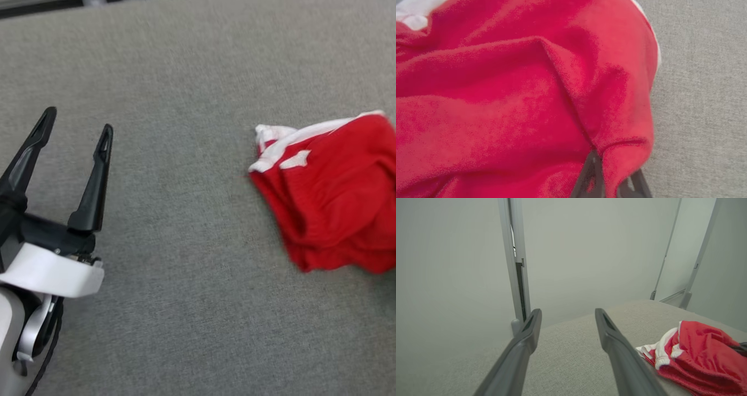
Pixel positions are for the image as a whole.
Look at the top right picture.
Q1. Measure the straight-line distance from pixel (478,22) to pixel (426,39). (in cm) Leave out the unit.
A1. 3.0

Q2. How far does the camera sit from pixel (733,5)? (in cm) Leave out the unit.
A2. 23.1

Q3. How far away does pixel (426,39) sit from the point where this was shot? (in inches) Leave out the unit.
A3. 5.9

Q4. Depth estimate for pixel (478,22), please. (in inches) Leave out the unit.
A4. 5.6

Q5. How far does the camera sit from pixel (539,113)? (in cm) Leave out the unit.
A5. 11.6

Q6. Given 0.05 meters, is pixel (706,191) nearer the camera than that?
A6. no

